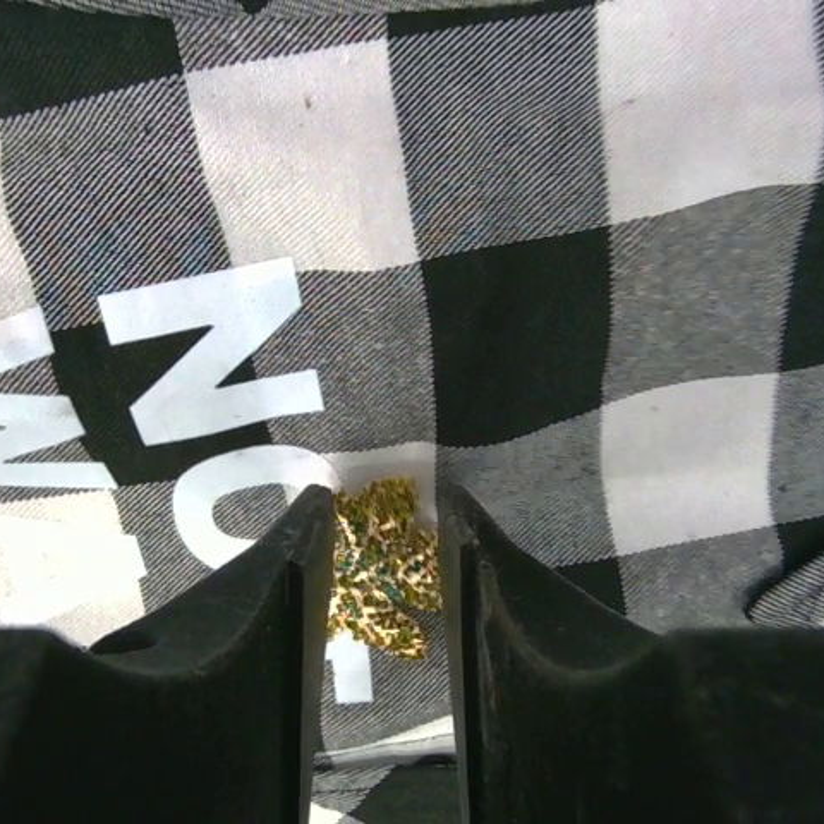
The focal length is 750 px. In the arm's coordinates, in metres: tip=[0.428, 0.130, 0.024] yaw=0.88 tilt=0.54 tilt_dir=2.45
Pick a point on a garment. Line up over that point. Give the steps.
Garment: at (629, 261)
Spot straight below the gripper: (385, 489)
Gap right in the picture ≈ 0.044 m
Gap up in the picture ≈ 0.047 m
Picture right, in the arm's axes = (cos(yaw), sin(yaw)) = (cos(0.88), sin(0.88)) = (0.637, 0.771)
Picture up, in the arm's axes = (-sin(yaw), cos(yaw)) = (-0.771, 0.637)
Move = gap right * picture right + gap up * picture up = 0.044 * (0.637, 0.771) + 0.047 * (-0.771, 0.637) = (-0.008, 0.064) m
Goal = tip + move = (0.428, 0.130) + (-0.008, 0.064) = (0.420, 0.194) m
Distance to move = sqrt((-0.008)^2 + 0.064^2) = 0.064 m
Lined up already (within 0.02 m)? 0.064 >= 0.02, so no
